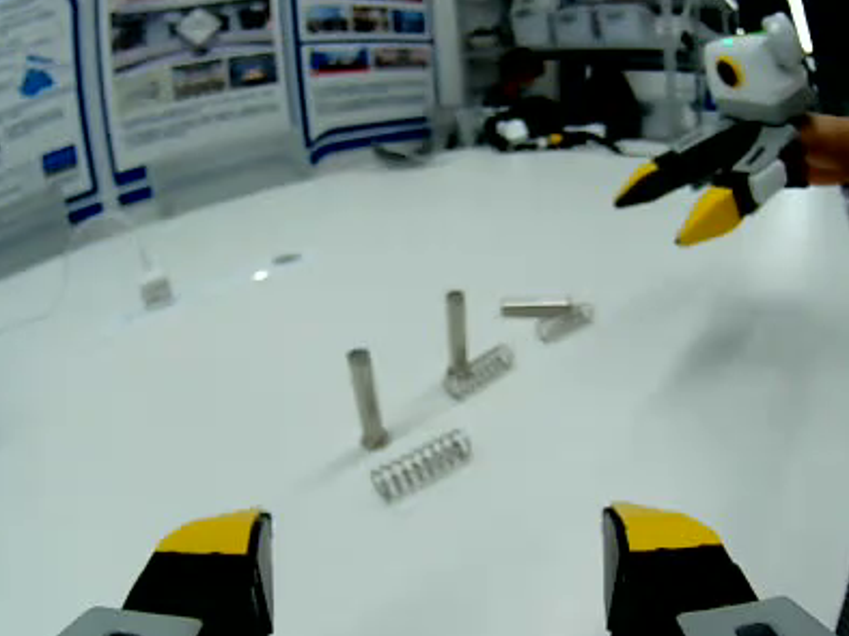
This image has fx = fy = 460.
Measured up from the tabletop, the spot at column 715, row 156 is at 13.4 centimetres.
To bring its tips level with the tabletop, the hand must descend 7.1 centimetres.
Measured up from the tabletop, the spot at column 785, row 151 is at 15.0 centimetres.
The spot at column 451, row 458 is 0.0 centimetres above the tabletop.
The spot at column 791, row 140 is 15.8 centimetres above the tabletop.
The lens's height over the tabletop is 17.3 centimetres.
